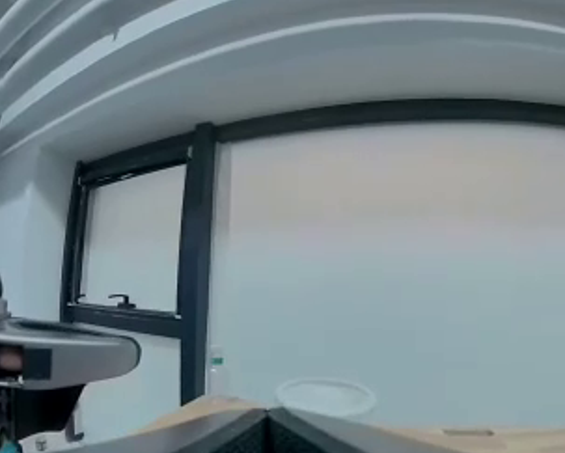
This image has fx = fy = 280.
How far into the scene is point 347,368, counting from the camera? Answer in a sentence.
Measured from the camera, point 347,368 is 0.938m away.

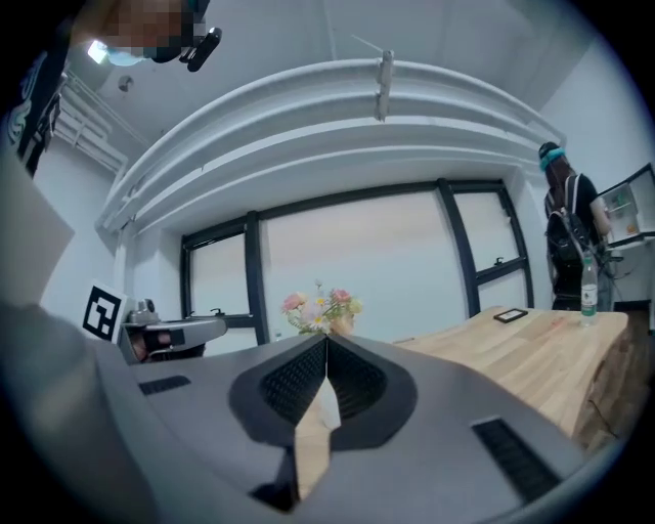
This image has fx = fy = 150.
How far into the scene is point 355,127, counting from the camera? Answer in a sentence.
Measured from the camera, point 355,127 is 0.823m away.

